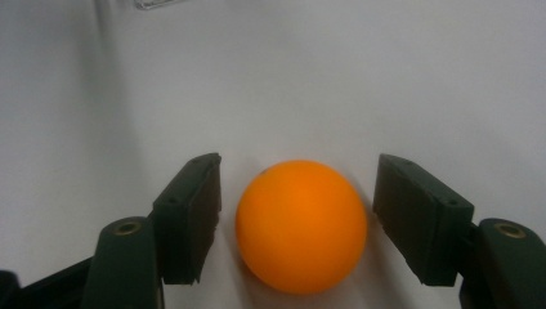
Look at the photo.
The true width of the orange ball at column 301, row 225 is 3.8 cm.
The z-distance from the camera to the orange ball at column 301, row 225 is 7.3 cm.
